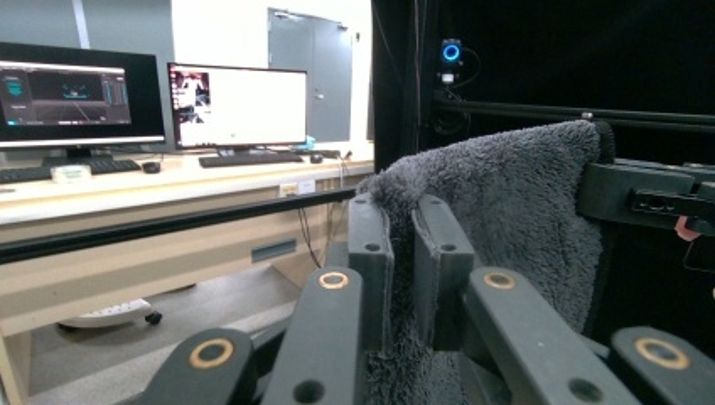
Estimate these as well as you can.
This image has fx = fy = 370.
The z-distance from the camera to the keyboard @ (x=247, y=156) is 65.4 inches.
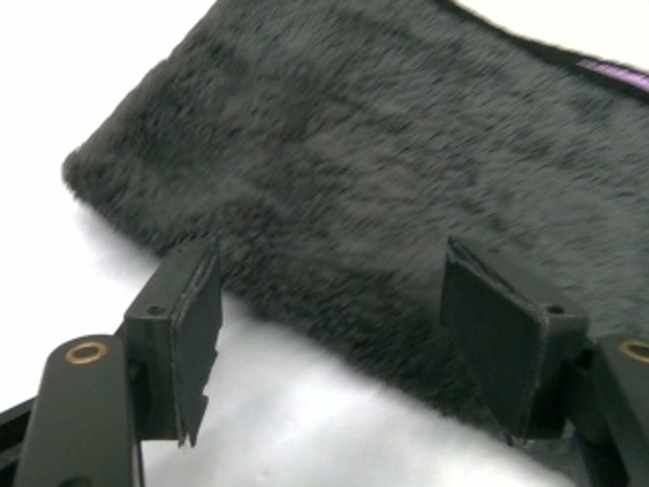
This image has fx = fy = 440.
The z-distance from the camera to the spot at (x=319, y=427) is 4.6 inches.
